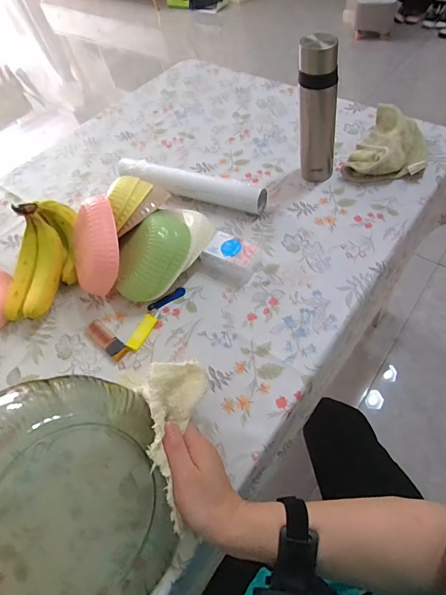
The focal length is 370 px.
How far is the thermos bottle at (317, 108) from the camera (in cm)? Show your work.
Endpoints: (318, 33), (317, 183)
Real size ≈ 25.8 cm
Size in the image = √((318 − 317)² + (183 − 33)²) = 150 px
Depth = focal length × real size ÷ size in the image = 370 × 25.8 ÷ 150 = 63.6 cm
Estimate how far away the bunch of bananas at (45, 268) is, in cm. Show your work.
Endpoints: (46, 200), (37, 319)
Real size ≈ 18.5 cm
Size in the image = √((46 − 37)² + (319 − 200)²) = 119 px
Depth = focal length × real size ÷ size in the image = 370 × 18.5 ÷ 119 = 57.5 cm
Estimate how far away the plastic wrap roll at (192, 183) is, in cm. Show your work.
Endpoints: (118, 164), (266, 203)
Real size ≈ 28.8 cm
Size in the image = √((266 − 118)² + (203 − 164)²) = 153 px
Depth = focal length × real size ÷ size in the image = 370 × 28.8 ÷ 153 = 69.6 cm
